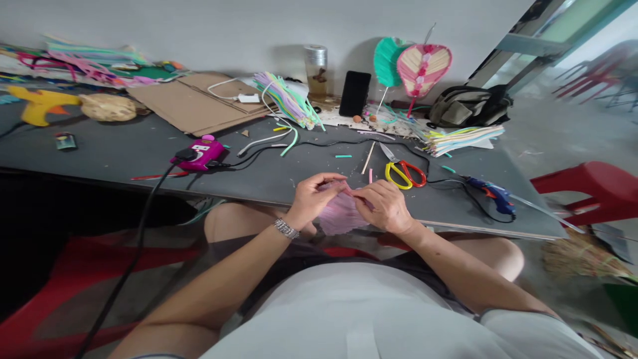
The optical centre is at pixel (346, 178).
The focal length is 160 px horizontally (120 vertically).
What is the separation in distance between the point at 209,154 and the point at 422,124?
0.633m

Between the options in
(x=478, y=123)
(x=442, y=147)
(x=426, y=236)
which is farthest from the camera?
(x=478, y=123)

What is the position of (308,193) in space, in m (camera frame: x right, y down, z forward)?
(-0.066, 0.035, 0.280)

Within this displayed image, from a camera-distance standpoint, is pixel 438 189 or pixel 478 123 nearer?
pixel 438 189

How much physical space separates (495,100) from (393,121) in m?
0.324

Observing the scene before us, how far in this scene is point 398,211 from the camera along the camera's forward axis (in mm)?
261

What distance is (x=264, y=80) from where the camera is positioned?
0.526 meters

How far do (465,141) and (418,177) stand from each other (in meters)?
0.246

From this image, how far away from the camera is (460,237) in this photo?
17.69 inches

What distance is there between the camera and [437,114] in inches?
21.60

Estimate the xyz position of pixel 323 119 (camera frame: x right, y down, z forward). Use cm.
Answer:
(-7.7, -25.7, 53.0)

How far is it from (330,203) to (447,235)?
1.287 ft

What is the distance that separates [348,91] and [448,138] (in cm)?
35.9

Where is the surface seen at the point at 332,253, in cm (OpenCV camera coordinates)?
(-4.3, 28.6, 46.9)

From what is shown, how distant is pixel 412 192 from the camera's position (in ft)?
1.301

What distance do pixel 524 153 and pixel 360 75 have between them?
7.205 ft

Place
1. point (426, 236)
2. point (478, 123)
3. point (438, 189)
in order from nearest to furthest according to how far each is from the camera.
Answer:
point (426, 236), point (438, 189), point (478, 123)

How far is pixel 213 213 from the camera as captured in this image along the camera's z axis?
0.339 metres

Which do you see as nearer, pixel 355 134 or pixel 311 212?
pixel 311 212

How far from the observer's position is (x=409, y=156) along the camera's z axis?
47.4 centimetres

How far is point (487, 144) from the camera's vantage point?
0.545 meters

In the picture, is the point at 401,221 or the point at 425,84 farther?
the point at 425,84

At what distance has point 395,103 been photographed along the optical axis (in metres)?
0.592
